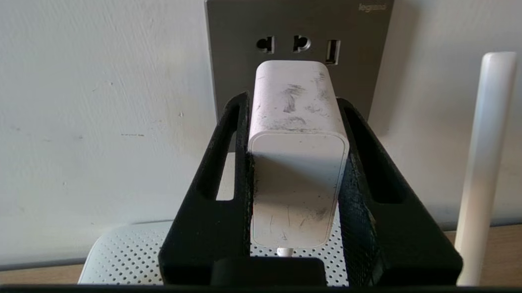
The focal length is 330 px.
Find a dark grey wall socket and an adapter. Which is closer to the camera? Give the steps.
Dark grey wall socket: pixel (299, 20), depth ≈ 15.2 cm
Adapter: pixel (297, 153), depth ≈ 9.4 cm
Depths: 9.4 < 15.2
Closer to the camera: adapter
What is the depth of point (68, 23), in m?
0.15
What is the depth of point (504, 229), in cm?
29.1
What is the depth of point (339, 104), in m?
0.12
